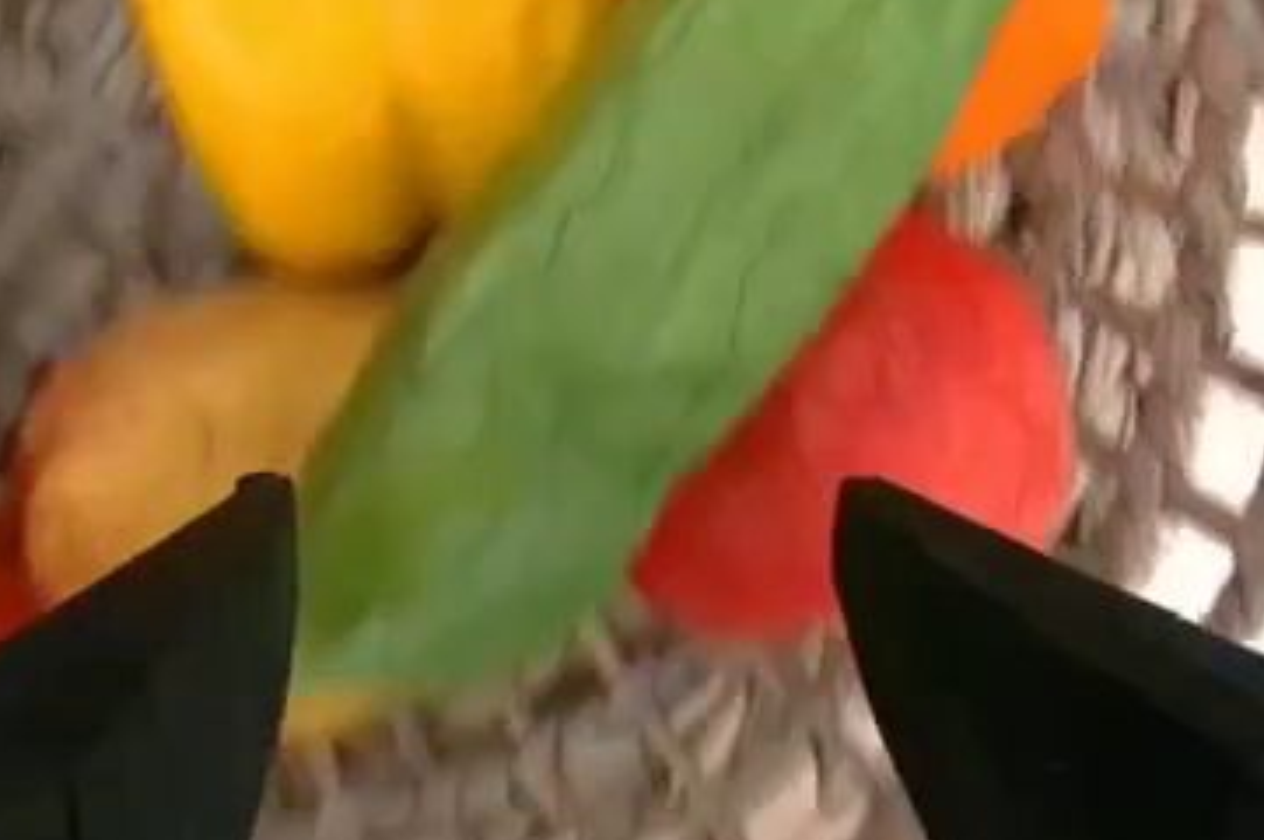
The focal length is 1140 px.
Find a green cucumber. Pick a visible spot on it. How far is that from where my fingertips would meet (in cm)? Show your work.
Where the fingertips would meet: at (585, 517), depth ≈ 10.9 cm
Green cucumber: at (617, 299), depth ≈ 13.1 cm
Forward = object depth - fingertip depth = 13.1 - 10.9 = 2.2 cm
Right of the fingertips ≈ 0.6 cm
Down from the fingertips ≈ -2.1 cm
Distance = √(forward² + right² + down²) = √(2.2² + 0.6² + (-2.1)²) = 3.1 cm
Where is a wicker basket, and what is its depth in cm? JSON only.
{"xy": [635, 806], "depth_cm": 23.6}
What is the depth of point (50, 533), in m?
0.158
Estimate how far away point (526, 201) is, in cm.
13.2
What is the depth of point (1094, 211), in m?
0.202
